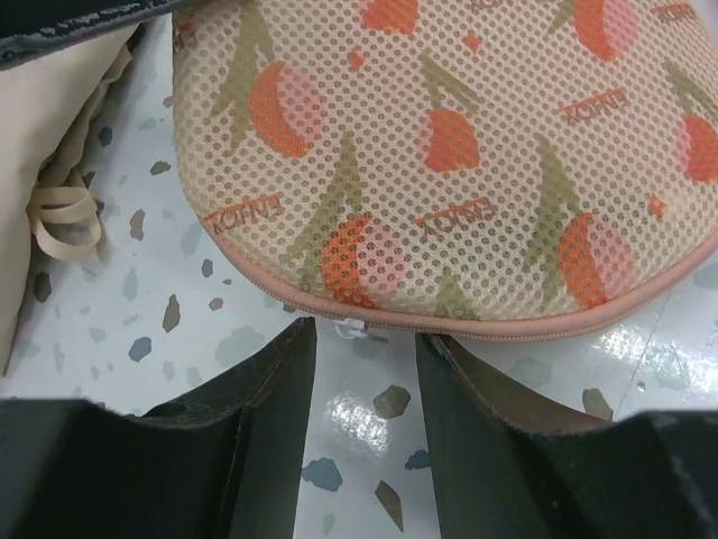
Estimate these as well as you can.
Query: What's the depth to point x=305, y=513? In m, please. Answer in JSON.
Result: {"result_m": 0.179}
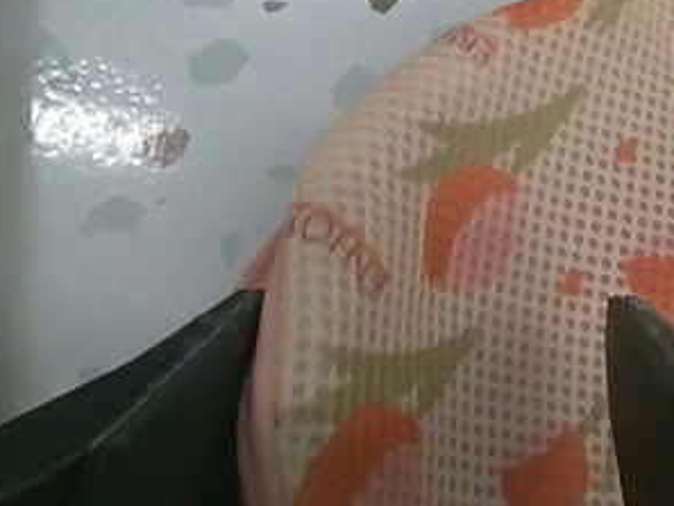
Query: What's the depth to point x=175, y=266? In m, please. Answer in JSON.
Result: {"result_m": 0.215}
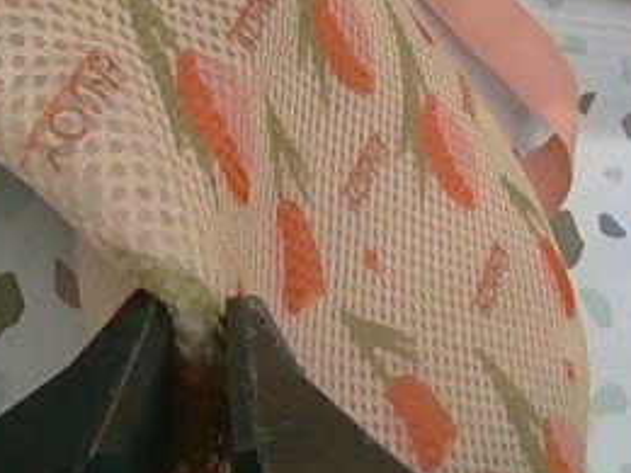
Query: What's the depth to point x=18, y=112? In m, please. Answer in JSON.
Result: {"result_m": 0.135}
